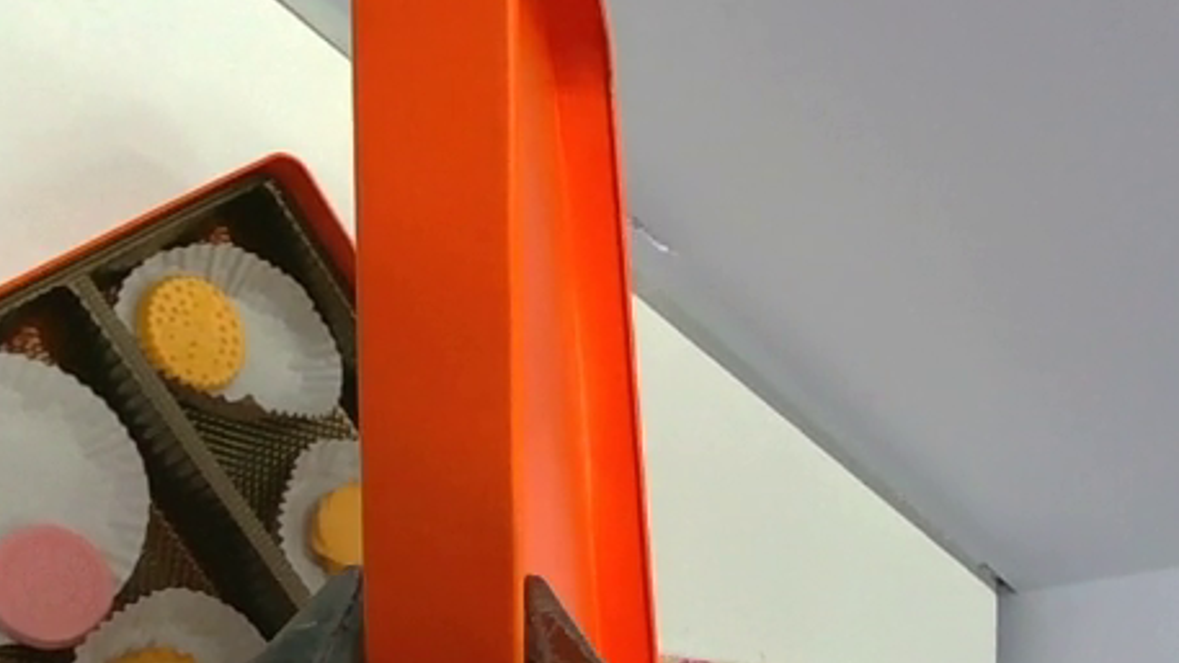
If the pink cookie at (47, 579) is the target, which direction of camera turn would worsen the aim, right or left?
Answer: Right
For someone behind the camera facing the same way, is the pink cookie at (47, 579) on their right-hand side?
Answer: No
